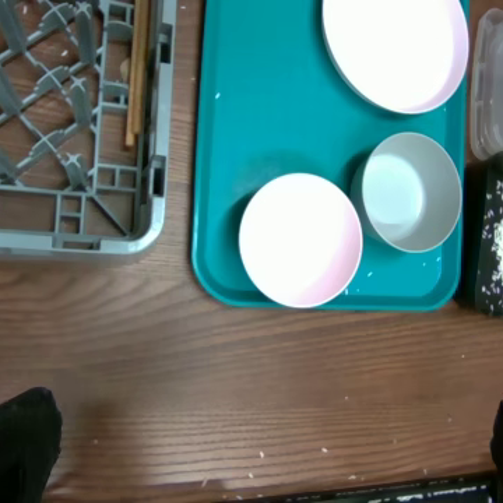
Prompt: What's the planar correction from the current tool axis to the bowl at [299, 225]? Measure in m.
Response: You'd move 0.020 meters to the right and 0.096 meters down.

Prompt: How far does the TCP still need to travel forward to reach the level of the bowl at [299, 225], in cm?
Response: 33.0 centimeters ahead.

